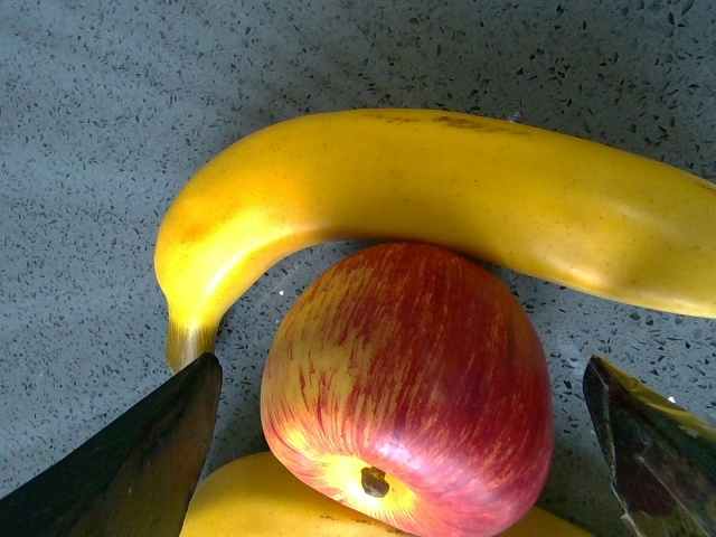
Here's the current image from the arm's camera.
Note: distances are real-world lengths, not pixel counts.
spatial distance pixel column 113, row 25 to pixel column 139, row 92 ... 3.3 centimetres
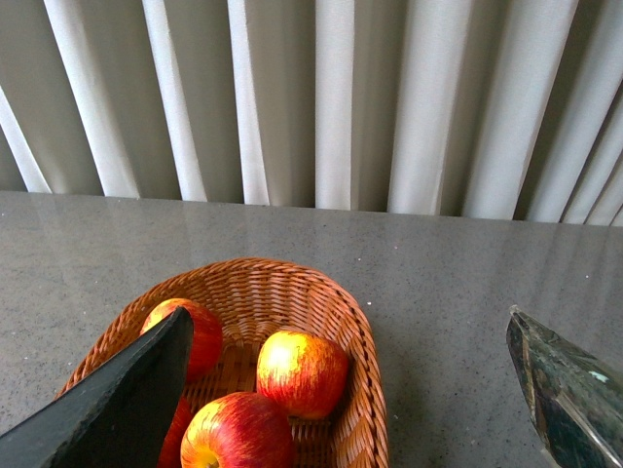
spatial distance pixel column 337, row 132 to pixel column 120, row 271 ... 38.1 centimetres
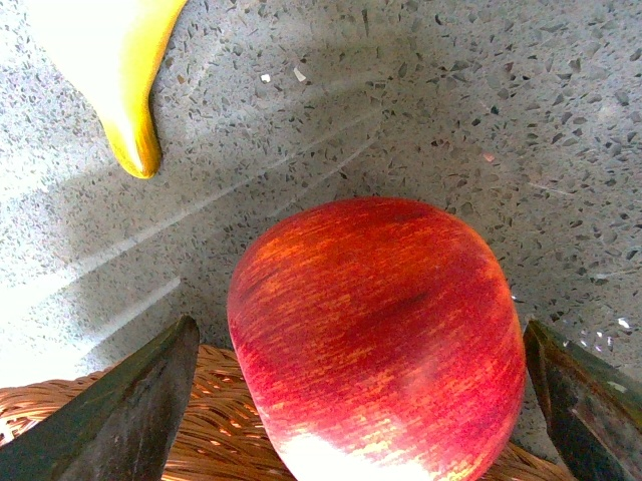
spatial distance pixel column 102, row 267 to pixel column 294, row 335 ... 18.2 centimetres
